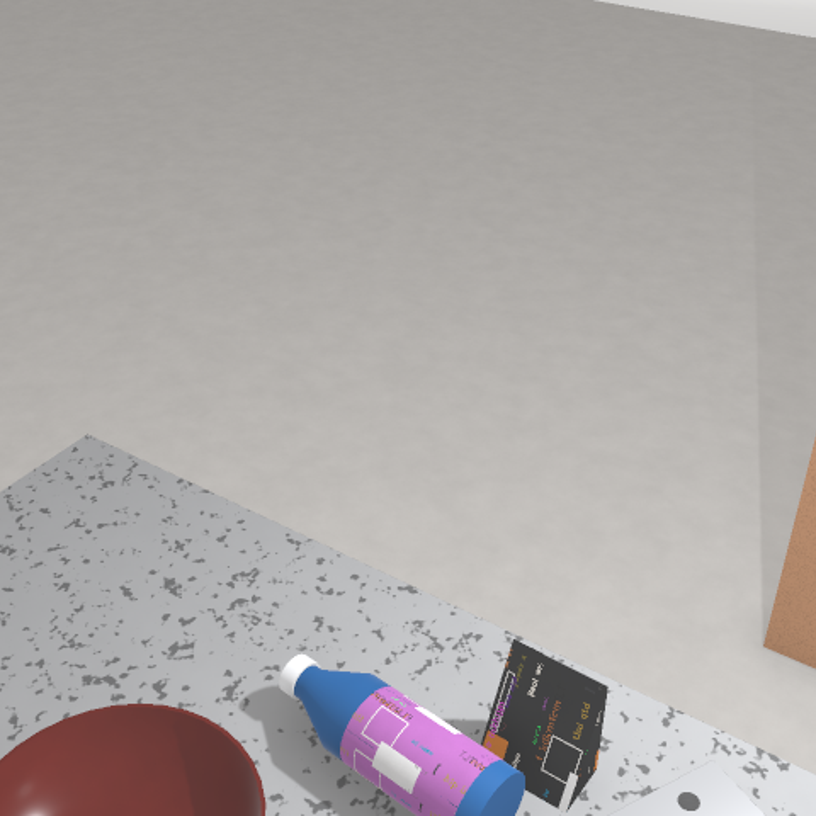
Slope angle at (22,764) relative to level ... 67°
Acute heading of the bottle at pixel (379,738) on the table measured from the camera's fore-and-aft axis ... 49°
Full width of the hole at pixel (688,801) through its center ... 1.4 cm
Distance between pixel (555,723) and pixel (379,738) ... 11.9 cm
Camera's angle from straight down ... 55°
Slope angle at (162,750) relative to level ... 50°
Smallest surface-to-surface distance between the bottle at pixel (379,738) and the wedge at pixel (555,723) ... 2.1 cm
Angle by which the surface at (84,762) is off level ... 49°
